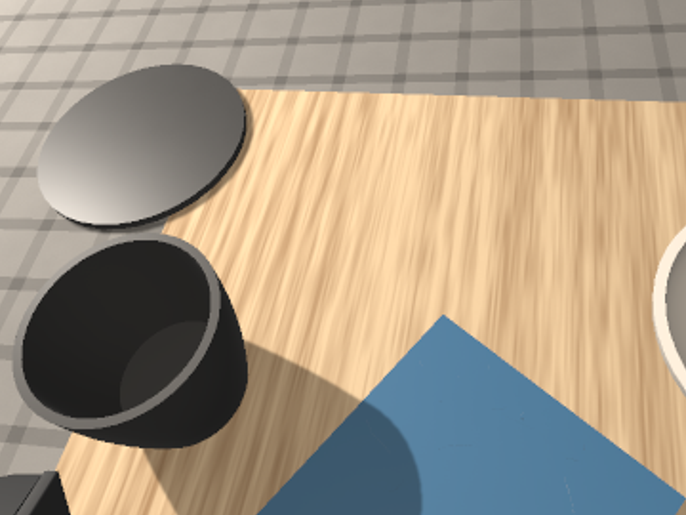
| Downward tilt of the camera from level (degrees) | 57° |
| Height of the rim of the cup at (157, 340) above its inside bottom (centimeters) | 4.7 centimeters |
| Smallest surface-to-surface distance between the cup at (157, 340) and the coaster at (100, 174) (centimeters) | 5.5 centimeters |
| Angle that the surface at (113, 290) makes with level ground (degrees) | 83° |
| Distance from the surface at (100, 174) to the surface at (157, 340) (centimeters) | 10.1 centimeters |
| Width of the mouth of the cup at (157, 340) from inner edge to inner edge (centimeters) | 5.8 centimeters |
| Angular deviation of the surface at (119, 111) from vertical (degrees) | 90° |
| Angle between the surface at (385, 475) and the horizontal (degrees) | 0° |
